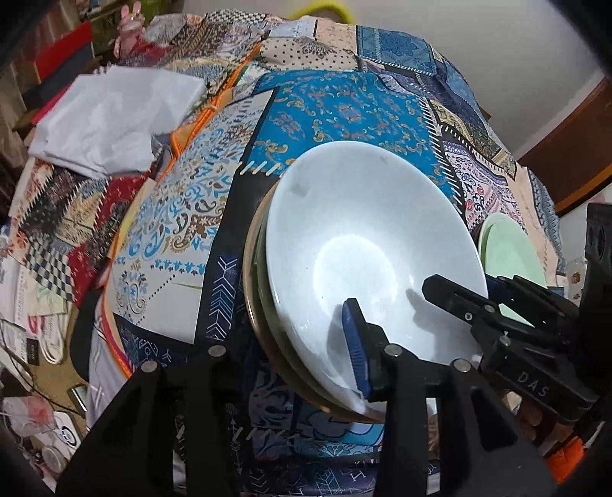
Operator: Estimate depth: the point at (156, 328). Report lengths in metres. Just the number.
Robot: 0.120
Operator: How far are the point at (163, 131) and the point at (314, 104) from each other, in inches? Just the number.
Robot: 11.9
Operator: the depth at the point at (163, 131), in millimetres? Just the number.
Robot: 331
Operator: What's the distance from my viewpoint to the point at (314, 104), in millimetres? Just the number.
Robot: 208
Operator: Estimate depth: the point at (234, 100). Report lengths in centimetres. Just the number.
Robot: 24.6
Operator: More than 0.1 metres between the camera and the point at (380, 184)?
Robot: yep
